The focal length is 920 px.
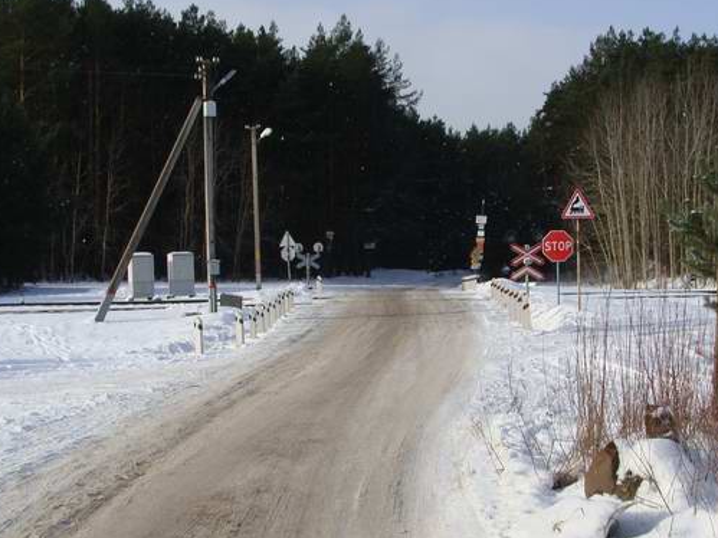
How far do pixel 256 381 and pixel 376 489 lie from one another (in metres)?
7.41

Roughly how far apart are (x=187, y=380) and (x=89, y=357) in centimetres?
451

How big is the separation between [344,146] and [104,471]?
6522cm

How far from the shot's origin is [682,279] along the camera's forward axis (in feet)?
141

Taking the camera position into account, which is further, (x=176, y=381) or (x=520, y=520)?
(x=176, y=381)

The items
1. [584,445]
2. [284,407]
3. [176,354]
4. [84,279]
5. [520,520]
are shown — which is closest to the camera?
[520,520]

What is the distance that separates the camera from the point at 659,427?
25.1ft

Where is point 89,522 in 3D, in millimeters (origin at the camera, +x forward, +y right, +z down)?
(7140, -2104, 1987)

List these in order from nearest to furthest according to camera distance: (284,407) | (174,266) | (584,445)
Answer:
1. (584,445)
2. (284,407)
3. (174,266)

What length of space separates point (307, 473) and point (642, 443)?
3.19 metres

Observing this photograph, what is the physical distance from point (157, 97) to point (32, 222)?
16.5m

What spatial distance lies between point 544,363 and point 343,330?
9005mm

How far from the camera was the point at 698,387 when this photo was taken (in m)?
9.81

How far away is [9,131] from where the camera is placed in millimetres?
45410

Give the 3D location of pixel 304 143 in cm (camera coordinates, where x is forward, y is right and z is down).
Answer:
(6842, -407, -936)

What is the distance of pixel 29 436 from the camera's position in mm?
10628

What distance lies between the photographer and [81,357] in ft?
62.8

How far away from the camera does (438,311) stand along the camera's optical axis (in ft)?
98.8

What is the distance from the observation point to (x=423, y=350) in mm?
19403

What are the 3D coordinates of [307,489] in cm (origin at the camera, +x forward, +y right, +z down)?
(814, -46, 197)

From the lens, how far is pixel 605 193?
173ft

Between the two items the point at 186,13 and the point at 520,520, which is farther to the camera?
the point at 186,13

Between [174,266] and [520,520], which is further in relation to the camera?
[174,266]
